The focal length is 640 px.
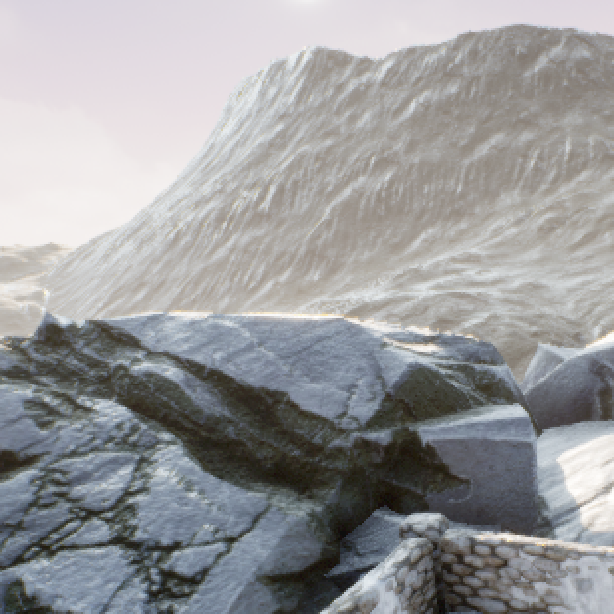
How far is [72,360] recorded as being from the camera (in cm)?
1629

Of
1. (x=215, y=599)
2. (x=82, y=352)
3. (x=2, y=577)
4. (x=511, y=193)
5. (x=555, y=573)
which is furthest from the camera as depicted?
(x=511, y=193)

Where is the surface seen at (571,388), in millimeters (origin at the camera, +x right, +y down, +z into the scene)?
(7842, 2394, 17729)

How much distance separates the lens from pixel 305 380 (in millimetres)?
14421

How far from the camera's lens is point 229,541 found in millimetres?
10681

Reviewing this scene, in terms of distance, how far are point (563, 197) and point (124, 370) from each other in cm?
6149

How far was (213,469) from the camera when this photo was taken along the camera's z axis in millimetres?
13219

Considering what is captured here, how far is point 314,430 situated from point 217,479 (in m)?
2.33

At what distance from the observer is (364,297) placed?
50.9 m

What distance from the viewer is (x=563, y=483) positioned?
1307 centimetres

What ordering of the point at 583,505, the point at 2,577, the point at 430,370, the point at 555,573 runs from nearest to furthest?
the point at 555,573
the point at 2,577
the point at 583,505
the point at 430,370

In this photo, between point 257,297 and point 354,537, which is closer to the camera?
point 354,537

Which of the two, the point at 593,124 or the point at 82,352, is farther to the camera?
the point at 593,124

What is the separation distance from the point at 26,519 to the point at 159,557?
280 centimetres

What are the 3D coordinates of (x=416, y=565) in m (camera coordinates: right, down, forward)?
(1.74, 4.16, 9.57)

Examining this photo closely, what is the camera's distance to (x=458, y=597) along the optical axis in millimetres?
9883

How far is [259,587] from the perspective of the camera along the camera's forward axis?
32.9 ft

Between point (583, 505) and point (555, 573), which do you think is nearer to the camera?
point (555, 573)

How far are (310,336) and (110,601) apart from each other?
7.64 metres

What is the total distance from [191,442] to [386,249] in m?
65.6

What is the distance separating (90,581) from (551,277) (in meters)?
45.5

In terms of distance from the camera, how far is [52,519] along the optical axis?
1179cm

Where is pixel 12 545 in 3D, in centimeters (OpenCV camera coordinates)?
(-496, 417, 1139)
